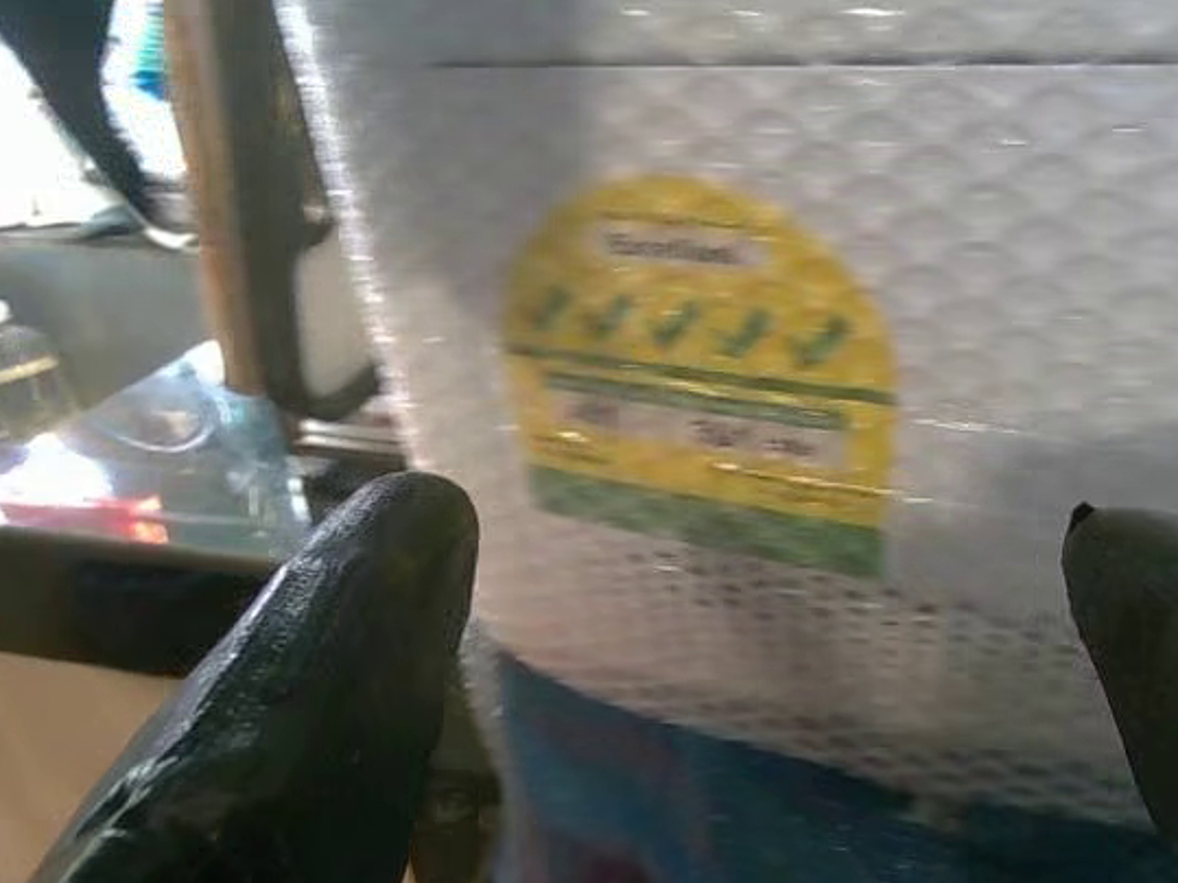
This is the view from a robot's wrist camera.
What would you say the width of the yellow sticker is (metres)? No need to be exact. 0.08 m
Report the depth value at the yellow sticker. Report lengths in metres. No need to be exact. 0.16 m
